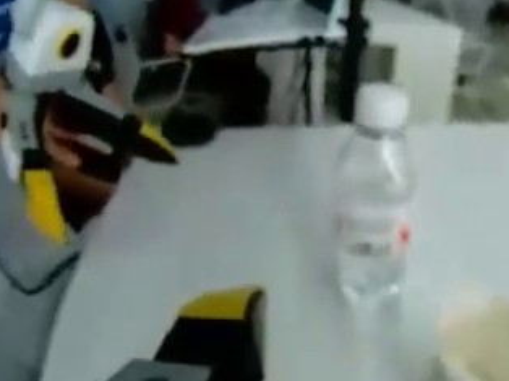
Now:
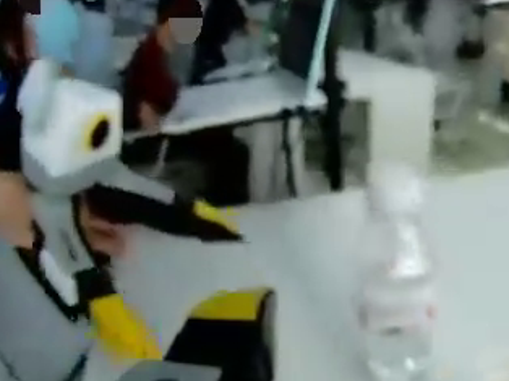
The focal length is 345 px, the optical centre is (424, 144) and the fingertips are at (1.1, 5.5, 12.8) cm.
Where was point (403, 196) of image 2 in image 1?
[386, 111]
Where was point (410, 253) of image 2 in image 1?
[388, 170]
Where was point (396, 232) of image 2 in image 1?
[376, 148]
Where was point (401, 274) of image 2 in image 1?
[376, 190]
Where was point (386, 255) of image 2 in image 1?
[364, 169]
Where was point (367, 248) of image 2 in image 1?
[347, 162]
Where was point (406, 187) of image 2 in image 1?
[389, 102]
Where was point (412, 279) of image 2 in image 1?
[387, 196]
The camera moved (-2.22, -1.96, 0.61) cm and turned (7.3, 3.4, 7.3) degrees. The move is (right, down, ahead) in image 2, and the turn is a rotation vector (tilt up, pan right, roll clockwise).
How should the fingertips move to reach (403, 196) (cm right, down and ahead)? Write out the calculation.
Same point in image 1: (386, 111)
Lens distortion: small
Corrected for the turn = (386, 111) rotated by (-7.3, -3.4, -7.3) degrees = (364, 161)
Disparity in x = 364 - 403 = -39 px
Pixels from centre = 364 - 424 = -60 px
Depth = (focal length · move right - pixels from centre · move ahead) / disparity = (345 · (-2.22) - (-60) · 0.61) / (-39) = (-765.9 - (-36.6)) / (-39) = -729.3 / (-39) = 18.7 cm
Right of the camera = (x - centre x) · depth / focal length = (403 - 424) · 18.7 / 345 = -1.1 cm
Down from the camera = (y - centre y) · depth / focal length = (196 - 144) · 18.7 / 345 = 2.8 cm
From the fingertips = (right, down, depth) - fingertips = (-1.1, 2.8, 18.7) - (1.1, 5.5, 12.8) = (-2.2, -2.7, 5.9) cm
Between the fingers? no
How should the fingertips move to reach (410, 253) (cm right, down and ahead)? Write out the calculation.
Same point in image 1: (388, 170)
Lens distortion: small
Corrected for the turn = (388, 170) rotated by (-7.3, -3.4, -7.3) degrees = (373, 221)
Disparity in x = 373 - 410 = -37 px
Pixels from centre = 373 - 424 = -51 px
Depth = (focal length · move right - pixels from centre · move ahead) / disparity = (345 · (-2.22) - (-51) · 0.61) / (-37) = (-765.9 - (-31.11)) / (-37) = -734.79 / (-37) = 19.9 cm
Right of the camera ≈ -0.8 cm
Down from the camera ≈ 6.6 cm
From the fingertips = (right, down, depth) - fingertips = (-0.8, 6.6, 19.9) - (1.1, 5.5, 12.8) = (-1.9, 1.1, 7.1) cm
Between the fingers? no
